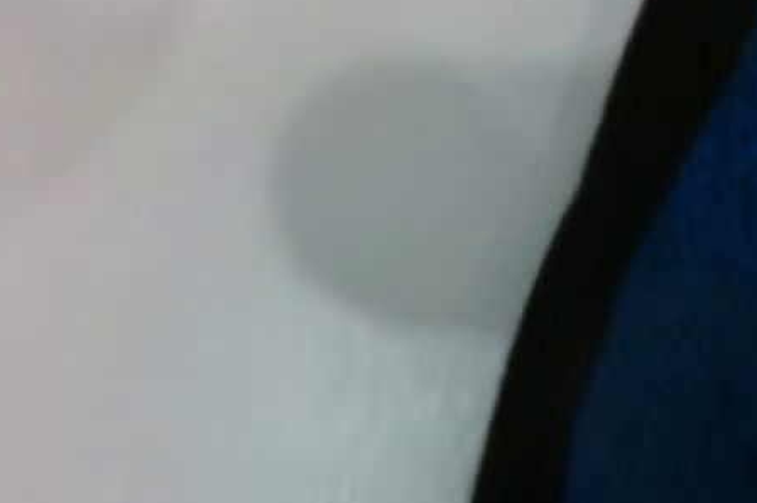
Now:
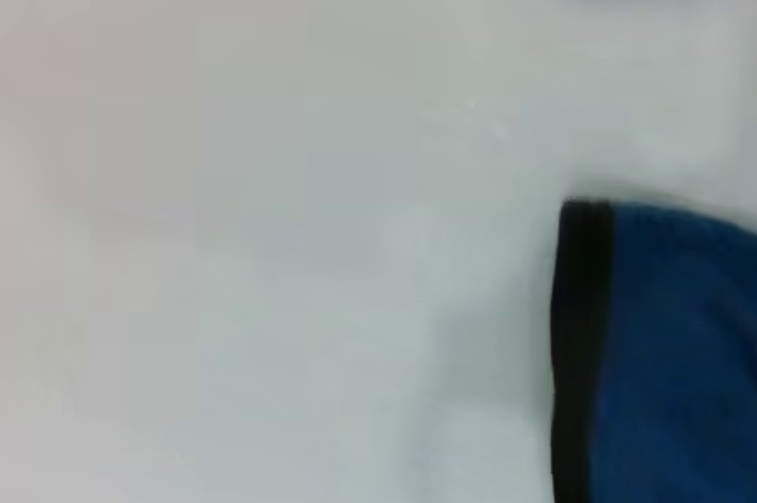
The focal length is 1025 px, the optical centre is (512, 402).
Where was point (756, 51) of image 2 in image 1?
out of view
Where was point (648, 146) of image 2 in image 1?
out of view
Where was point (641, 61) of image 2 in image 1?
out of view
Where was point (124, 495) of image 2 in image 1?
out of view
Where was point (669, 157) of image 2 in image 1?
out of view
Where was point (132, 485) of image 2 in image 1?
out of view
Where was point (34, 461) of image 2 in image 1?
out of view
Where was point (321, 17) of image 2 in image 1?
out of view
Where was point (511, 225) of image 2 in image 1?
out of view
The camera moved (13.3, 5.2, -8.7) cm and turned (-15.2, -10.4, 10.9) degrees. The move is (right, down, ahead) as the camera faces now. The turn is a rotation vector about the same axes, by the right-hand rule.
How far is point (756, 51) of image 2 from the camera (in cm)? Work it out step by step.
Same point in image 1: out of view, so can't triangulate
Estimated depth ≈ 19.0 cm
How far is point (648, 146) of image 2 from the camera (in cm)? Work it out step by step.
Same point in image 1: out of view, so can't triangulate
Estimated depth ≈ 19.9 cm
